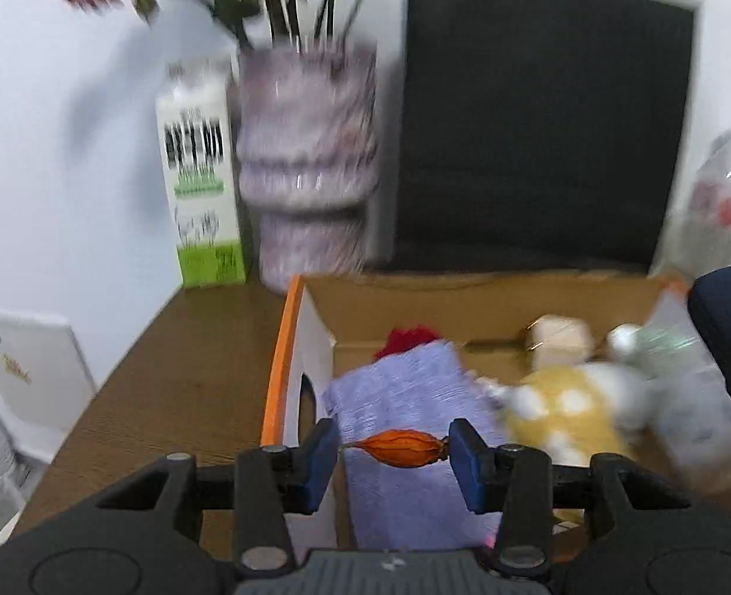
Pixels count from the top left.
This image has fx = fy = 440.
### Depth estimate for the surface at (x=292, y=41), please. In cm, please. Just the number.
30.6

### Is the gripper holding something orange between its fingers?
Yes, the gripper is holding a small orange object with pointed ends.

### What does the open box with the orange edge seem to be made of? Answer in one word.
Cardboard

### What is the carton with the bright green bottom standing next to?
A purplish vase

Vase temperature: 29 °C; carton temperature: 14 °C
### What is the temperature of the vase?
29 °C

